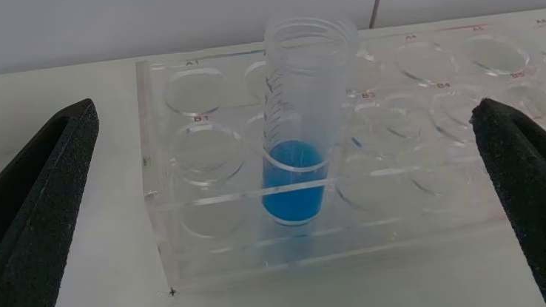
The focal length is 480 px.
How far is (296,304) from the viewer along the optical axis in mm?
238

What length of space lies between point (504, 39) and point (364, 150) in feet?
0.33

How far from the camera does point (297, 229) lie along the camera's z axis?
0.801 ft

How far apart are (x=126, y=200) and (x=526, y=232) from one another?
0.730 ft

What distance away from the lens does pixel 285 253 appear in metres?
0.25

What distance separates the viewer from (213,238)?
23.6 centimetres

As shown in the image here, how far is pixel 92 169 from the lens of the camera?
28.8 centimetres

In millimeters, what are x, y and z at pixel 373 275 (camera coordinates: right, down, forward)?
(51, 62, 249)

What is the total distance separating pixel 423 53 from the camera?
0.25m

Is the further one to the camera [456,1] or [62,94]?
[456,1]

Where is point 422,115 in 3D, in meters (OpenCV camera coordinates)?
(0.076, -0.020, 0.249)

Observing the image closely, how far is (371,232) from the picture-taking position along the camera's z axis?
0.845 ft

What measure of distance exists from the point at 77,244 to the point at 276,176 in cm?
12.9

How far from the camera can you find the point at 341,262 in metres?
0.25

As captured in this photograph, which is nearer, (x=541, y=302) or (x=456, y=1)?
(x=541, y=302)

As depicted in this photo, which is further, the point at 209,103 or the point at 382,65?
the point at 382,65

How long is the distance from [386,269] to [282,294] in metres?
0.06
